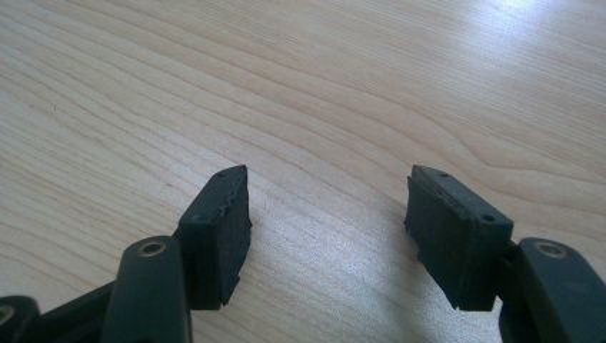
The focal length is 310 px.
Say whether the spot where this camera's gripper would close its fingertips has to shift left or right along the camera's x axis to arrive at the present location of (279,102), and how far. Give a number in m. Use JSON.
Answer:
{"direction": "left", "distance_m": 0.019}

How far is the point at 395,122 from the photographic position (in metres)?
0.134

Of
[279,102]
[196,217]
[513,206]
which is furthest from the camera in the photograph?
[279,102]

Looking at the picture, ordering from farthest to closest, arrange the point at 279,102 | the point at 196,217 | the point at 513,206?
1. the point at 279,102
2. the point at 513,206
3. the point at 196,217

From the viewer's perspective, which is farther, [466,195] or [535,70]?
[535,70]

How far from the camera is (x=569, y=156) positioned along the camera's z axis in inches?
4.91

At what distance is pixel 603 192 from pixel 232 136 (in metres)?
0.146

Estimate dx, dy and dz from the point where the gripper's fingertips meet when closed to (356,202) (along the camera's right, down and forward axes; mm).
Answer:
(11, 5, 3)

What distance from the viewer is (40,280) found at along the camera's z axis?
0.102m

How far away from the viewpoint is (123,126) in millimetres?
134

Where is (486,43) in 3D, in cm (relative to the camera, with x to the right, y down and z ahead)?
(9.5, -6.6, 15.9)

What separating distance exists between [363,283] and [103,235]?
92mm

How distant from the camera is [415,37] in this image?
0.531ft

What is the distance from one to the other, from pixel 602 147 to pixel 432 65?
0.077 m

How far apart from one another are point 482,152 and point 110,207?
14.6 cm

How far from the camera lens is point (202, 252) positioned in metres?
0.065

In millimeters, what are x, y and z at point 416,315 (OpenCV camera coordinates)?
(36, 45, 96)

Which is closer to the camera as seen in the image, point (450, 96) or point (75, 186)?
point (75, 186)

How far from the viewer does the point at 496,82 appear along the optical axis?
0.477 feet

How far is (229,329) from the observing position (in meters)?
0.095

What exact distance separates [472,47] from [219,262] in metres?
0.161

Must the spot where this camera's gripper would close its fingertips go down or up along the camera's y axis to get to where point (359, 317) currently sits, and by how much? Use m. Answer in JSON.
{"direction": "down", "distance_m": 0.039}

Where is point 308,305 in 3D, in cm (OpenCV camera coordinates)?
(0.2, 4.2, 9.8)

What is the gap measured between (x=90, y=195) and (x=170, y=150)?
3.3 centimetres

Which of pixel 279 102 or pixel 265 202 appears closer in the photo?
pixel 265 202

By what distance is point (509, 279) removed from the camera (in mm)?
64

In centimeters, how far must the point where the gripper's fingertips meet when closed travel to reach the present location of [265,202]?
2.3
